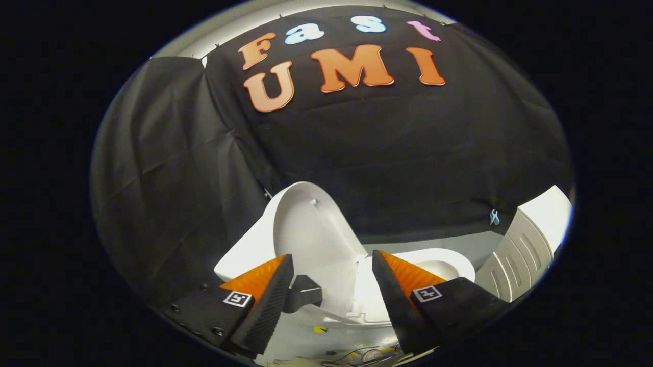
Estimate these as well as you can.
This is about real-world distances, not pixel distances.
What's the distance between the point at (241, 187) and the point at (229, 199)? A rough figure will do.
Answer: ~0.11 metres.
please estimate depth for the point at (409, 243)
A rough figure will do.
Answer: ~0.96 metres.
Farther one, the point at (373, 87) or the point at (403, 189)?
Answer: The point at (403, 189).
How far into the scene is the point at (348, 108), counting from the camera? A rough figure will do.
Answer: ~0.77 metres.
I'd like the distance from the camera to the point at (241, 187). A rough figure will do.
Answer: ~0.90 metres.
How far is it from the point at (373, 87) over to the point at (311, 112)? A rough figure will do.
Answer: ~0.37 metres.
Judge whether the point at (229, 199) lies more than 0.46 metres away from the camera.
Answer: Yes.
